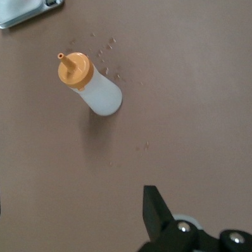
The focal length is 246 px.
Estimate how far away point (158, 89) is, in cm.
47.8
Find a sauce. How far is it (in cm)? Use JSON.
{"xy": [88, 84], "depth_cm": 36.4}
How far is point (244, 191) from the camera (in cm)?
37.8
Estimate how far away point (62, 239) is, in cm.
46.1
